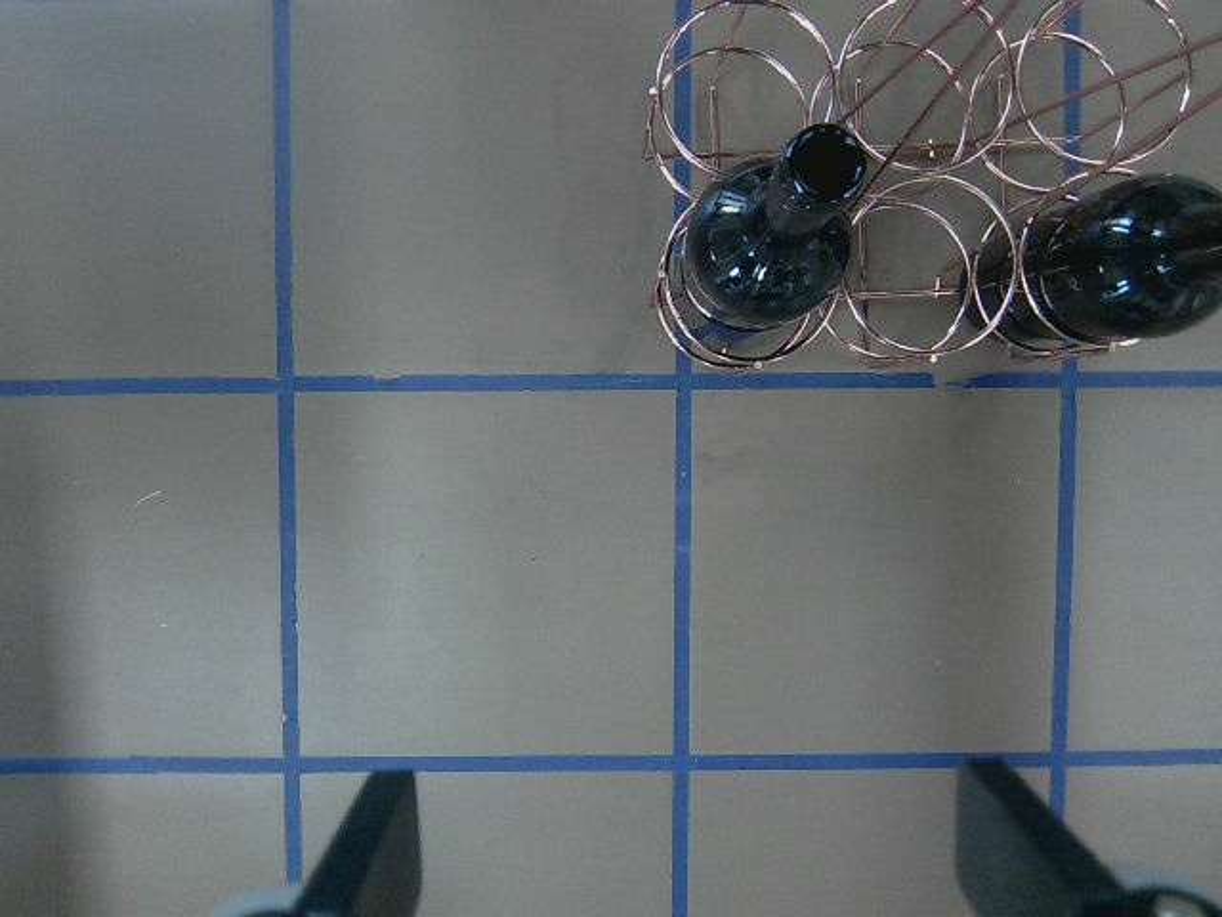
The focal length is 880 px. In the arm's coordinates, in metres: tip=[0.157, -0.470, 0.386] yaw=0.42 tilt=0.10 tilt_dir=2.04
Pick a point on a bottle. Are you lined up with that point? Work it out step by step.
Bottle: at (766, 249)
Where the gripper would land: (640, 553)
Gap right in the image: about 0.050 m
Gap up in the image: about 0.143 m
Image right, in the arm's axes = (cos(yaw), sin(yaw)) = (cos(0.42), sin(0.42)) = (0.913, 0.408)
Image up, in the arm's axes = (-sin(yaw), cos(yaw)) = (-0.408, 0.913)
Move = gap right * image right + gap up * image up = 0.050 * (0.913, 0.408) + 0.143 * (-0.408, 0.913) = (-0.013, 0.151) m
Goal = tip + move = (0.157, -0.470) + (-0.013, 0.151) = (0.144, -0.319) m
Length of the move = sqrt((-0.013)^2 + 0.151^2) = 0.152 m
Lined up (within 0.02 m)? 0.152 >= 0.02, so no
